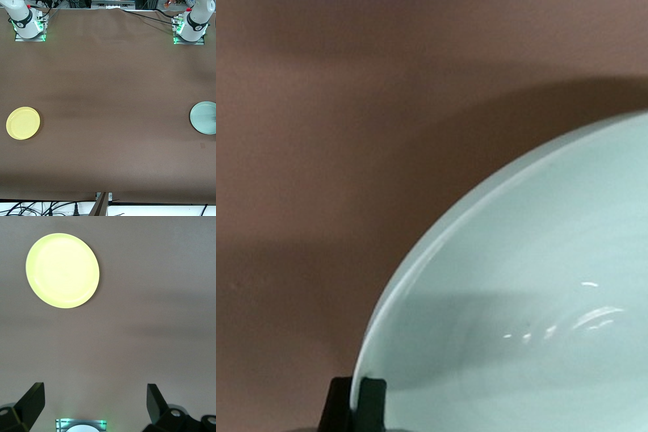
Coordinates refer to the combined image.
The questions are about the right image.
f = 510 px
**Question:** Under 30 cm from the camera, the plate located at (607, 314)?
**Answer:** Yes

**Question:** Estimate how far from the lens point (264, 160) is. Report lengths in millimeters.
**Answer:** 164 mm

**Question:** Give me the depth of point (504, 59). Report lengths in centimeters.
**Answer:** 15.0 cm

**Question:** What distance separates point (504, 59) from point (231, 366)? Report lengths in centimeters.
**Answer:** 16.7 cm

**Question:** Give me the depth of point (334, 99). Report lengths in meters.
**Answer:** 0.155 m

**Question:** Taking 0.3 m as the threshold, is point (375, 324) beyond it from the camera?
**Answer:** No

